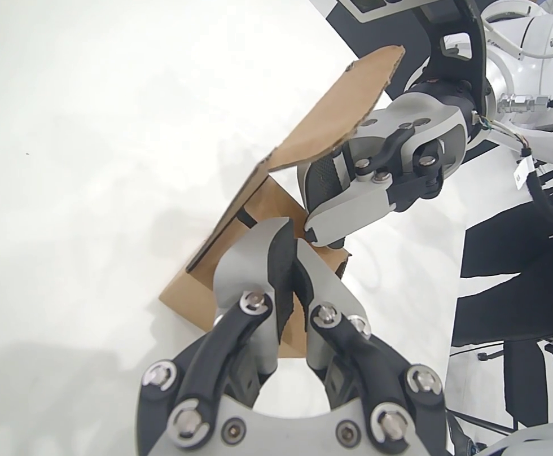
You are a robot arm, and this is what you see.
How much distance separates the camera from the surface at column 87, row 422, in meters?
around 0.145 meters
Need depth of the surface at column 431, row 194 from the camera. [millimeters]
around 147 millimeters
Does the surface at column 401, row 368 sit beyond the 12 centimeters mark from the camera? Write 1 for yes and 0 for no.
0
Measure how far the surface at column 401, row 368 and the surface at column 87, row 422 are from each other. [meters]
around 0.177 meters
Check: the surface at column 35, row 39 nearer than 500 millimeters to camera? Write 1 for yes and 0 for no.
1
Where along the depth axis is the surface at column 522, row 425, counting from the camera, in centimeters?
around 97.0 centimeters
